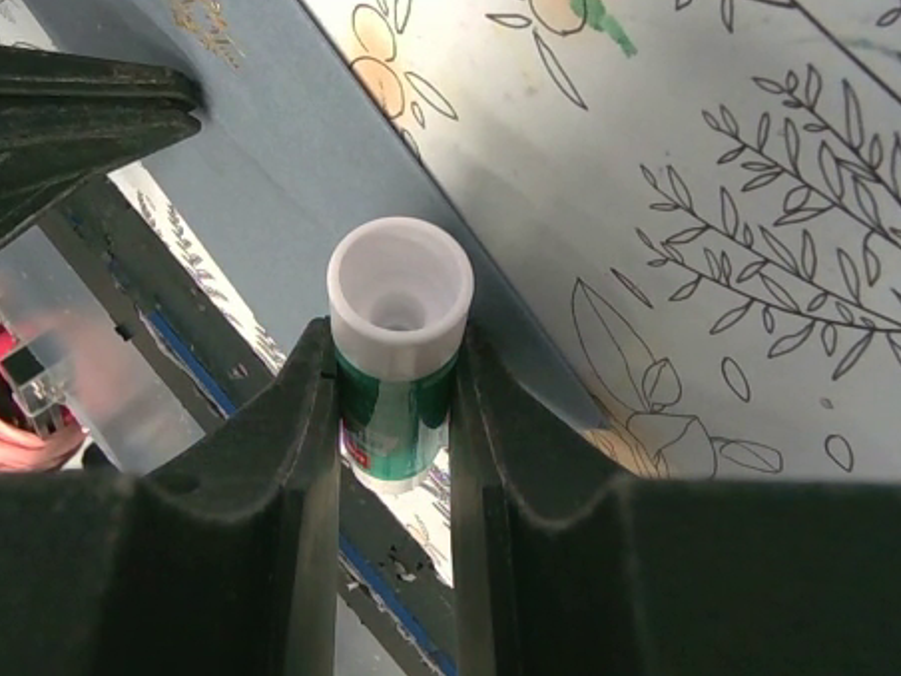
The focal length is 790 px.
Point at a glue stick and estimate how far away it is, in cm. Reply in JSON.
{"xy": [399, 276], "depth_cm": 11.3}
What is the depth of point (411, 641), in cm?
30.8
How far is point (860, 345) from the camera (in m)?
0.09
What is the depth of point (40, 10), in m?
0.22
